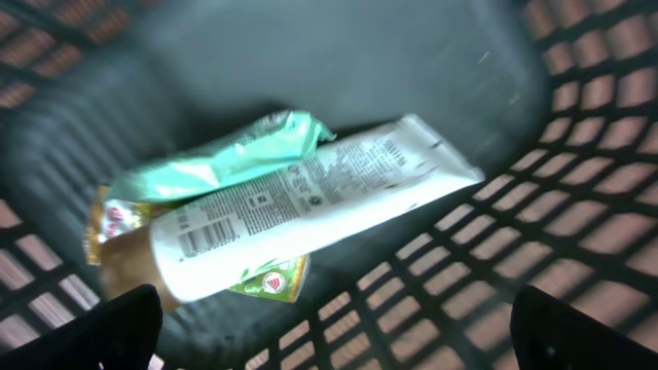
(1) If a short strip of tape had to go all the way around its width, which is it less likely to reach around, the white tube or the barcode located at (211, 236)?
Solution: the white tube
(2) Does moving the barcode leftward, as the camera sees it, eat into the gap between it and the white tube?
Solution: no
(3) Suppose a gap were cut just big enough for the barcode to drop through. Could the white tube be dropped through it?
Solution: no
(4) Suppose something hits the barcode on the side next to the white tube. Does the barcode move left or right in the image?
Solution: left
